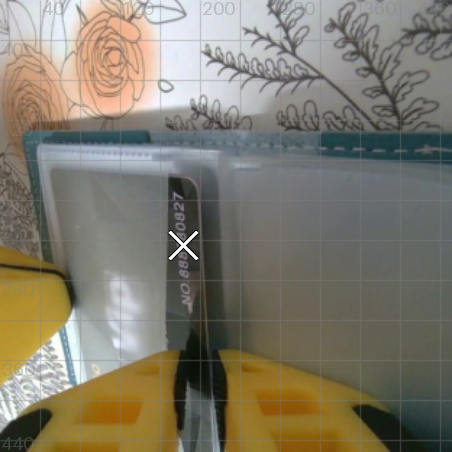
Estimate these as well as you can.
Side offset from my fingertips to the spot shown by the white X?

I'd say 0.4 cm left.

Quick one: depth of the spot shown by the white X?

8.3 cm, roughly.

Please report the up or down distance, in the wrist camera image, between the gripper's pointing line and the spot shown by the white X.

Nudge it 3.3 cm up.

